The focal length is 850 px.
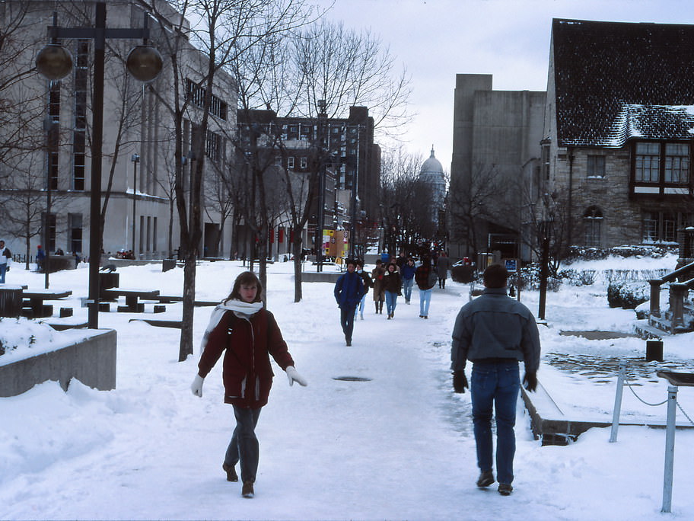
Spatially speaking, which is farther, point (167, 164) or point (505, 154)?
point (505, 154)

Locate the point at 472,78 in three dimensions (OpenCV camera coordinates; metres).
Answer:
(10.46, -15.24, 70.85)

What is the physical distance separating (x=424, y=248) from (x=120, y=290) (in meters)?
46.2

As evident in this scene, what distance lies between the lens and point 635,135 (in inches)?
1831

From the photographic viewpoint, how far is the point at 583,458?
706 cm

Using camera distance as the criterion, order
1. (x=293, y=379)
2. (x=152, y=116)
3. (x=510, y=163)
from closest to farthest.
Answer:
(x=293, y=379) → (x=152, y=116) → (x=510, y=163)

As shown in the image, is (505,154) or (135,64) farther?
(505,154)

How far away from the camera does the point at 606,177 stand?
47.9 metres

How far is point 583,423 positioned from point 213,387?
4.89m

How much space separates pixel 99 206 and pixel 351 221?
33.0 meters

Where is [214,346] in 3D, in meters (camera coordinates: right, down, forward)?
(-1.00, 0.65, 6.40)

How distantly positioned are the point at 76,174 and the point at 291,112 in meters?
42.3

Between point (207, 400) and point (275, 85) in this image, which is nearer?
point (207, 400)

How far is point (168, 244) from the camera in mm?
70355

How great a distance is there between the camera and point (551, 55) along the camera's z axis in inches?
2094

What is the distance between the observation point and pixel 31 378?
777 cm

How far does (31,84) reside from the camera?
2126 inches

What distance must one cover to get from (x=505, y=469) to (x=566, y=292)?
86.0 feet

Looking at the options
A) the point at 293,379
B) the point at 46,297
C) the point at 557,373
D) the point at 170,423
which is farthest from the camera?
the point at 46,297

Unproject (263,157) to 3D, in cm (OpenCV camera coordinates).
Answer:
(-261, -323, 2645)

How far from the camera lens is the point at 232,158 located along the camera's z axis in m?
45.2

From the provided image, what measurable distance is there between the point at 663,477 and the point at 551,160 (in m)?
46.0

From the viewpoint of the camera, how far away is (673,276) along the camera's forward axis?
18.9 m
